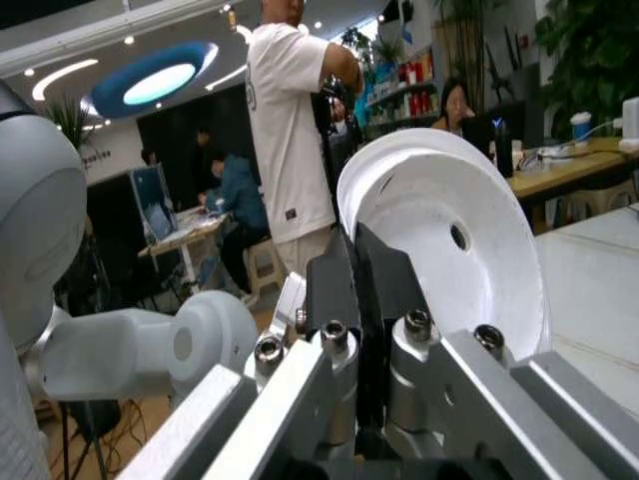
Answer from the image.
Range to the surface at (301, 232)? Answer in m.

I'd say 1.377 metres.

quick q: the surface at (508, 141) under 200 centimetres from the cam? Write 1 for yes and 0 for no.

1

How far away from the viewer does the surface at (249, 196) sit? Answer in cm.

The depth is 316.2 centimetres.

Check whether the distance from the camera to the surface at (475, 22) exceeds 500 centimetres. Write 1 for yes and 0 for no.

0

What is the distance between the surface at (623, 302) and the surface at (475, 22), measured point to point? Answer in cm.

Estimated: 370.1 centimetres.

